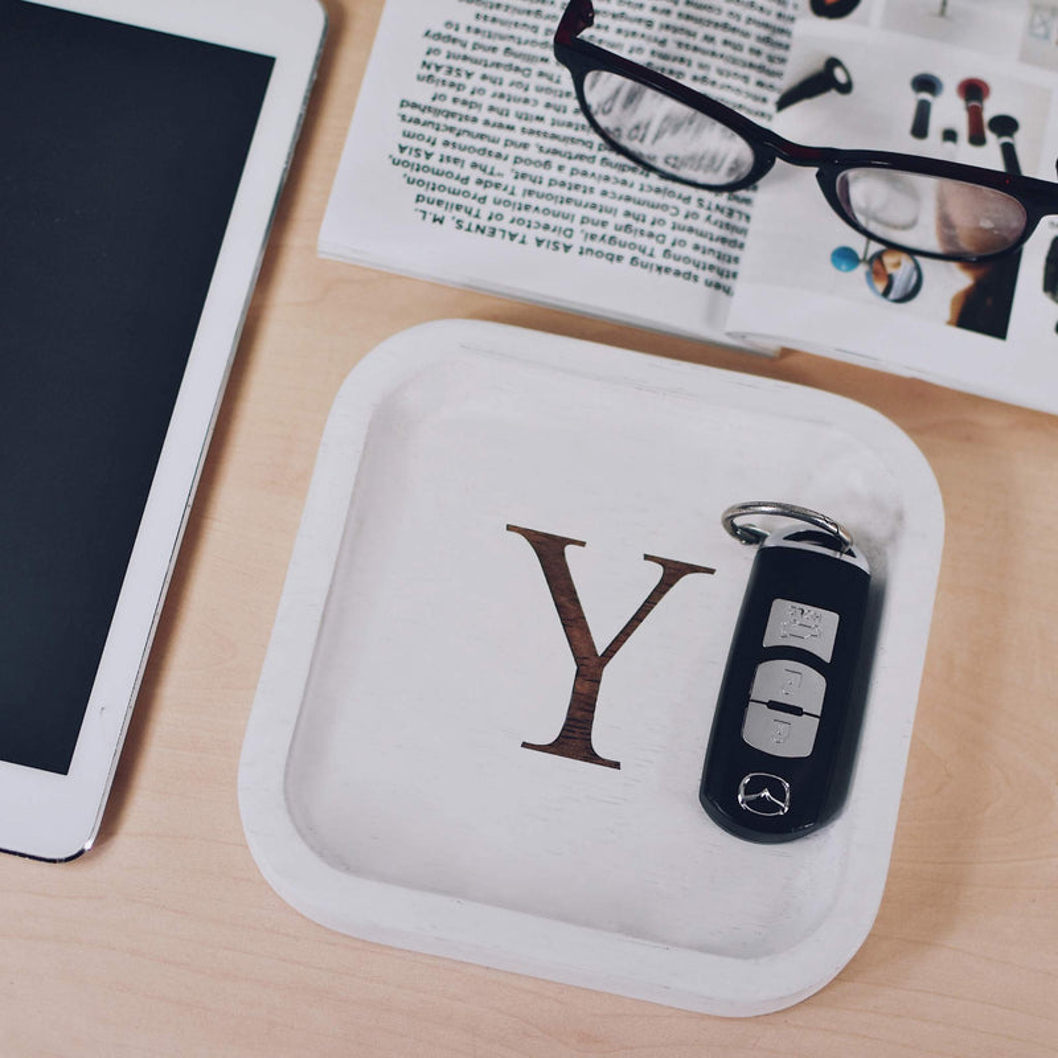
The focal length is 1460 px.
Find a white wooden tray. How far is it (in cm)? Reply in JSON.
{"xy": [499, 665], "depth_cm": 35.6}
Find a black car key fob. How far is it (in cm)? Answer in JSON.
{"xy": [790, 681], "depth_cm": 34.0}
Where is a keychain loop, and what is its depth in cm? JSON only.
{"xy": [780, 513], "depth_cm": 34.9}
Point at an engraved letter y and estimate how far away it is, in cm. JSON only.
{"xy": [583, 639], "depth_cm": 35.9}
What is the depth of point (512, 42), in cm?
38.9
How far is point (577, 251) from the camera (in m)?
0.379
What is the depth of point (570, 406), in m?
0.372
